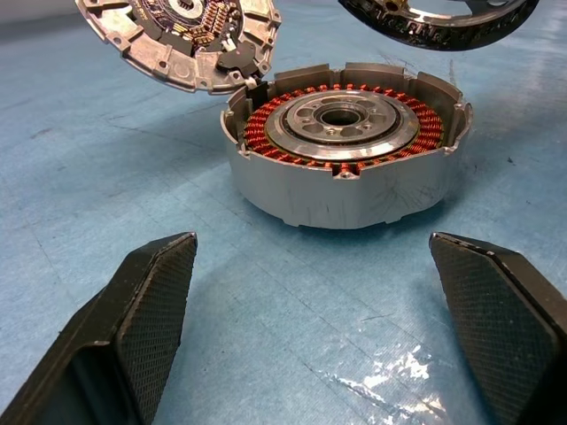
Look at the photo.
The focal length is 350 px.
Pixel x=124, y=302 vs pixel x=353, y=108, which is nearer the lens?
In the comparison between pixel x=124, y=302 and pixel x=353, y=108, the closer to the camera is pixel x=124, y=302.
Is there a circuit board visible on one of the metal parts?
Yes, the round metal part at the upper left has a circuit board on it.
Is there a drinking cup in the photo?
No, there is no drinking cup in view.
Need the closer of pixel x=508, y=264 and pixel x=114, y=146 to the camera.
Of the two, pixel x=508, y=264 and pixel x=114, y=146, the one nearest the camera is pixel x=508, y=264.
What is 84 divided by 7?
It is 12.
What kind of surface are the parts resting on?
They are on a blue, scuffed flat surface.
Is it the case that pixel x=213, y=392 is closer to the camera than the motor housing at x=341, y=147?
yep
